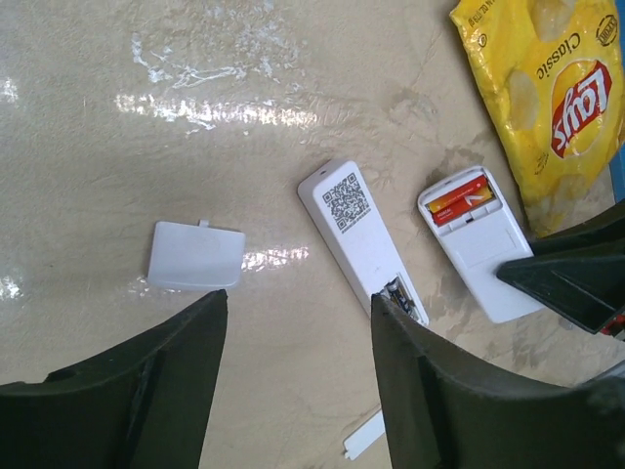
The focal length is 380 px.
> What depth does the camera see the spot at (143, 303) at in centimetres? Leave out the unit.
19.8
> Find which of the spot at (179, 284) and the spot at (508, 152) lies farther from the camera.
spot at (508, 152)
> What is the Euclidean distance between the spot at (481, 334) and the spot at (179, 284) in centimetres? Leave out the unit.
29.9
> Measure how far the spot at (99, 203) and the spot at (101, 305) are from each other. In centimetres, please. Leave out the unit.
5.1
